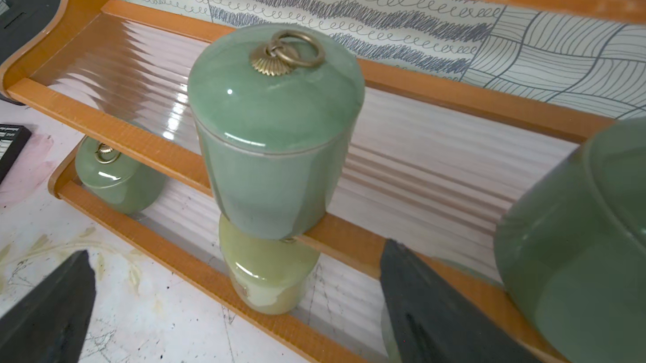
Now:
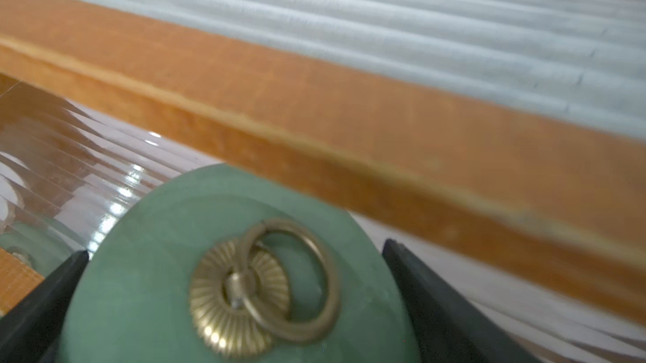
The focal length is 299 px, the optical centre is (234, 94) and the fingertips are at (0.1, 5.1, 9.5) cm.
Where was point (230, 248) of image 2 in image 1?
[268, 39]
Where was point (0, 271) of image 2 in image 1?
[114, 126]
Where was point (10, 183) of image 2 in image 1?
[93, 97]
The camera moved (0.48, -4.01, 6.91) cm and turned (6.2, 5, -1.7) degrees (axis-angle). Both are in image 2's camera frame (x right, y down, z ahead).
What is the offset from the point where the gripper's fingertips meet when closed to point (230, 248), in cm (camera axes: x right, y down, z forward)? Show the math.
Same point in image 1: (268, 39)
Lens distortion: small, but non-square pixels can throw off triangulation
Depth ≈ 6.7 cm
Right of the camera ≈ -0.1 cm
Down from the camera ≈ 3.2 cm
From the fingertips = (right, down, depth) - fingertips = (-0.1, 3.2, 6.7) - (0.1, 5.1, 9.5) = (-0.2, -1.9, -2.8) cm
Between the fingers? no
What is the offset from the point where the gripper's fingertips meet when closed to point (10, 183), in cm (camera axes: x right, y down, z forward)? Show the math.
Same point in image 1: (93, 97)
Lens distortion: small, but non-square pixels can throw off triangulation
Depth ≈ 19.6 cm
Right of the camera ≈ -14.7 cm
Down from the camera ≈ 5.5 cm
From the fingertips = (right, down, depth) - fingertips = (-14.7, 5.5, 19.6) - (0.1, 5.1, 9.5) = (-14.8, 0.4, 10.1) cm
Between the fingers? no
